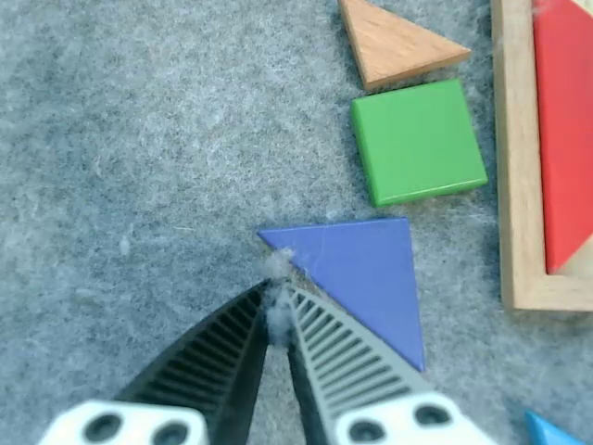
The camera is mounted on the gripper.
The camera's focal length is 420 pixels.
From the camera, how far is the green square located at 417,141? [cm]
13.0 centimeters
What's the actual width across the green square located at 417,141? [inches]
1.4 inches
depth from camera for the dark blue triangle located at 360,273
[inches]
5.0 inches
